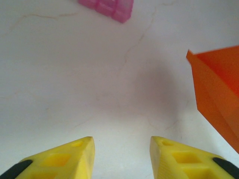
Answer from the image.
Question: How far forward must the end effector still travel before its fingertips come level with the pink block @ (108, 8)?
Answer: 7.7 inches

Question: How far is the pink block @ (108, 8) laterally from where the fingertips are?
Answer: 0.8 inches to the left

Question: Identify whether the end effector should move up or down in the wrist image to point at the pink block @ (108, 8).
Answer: up

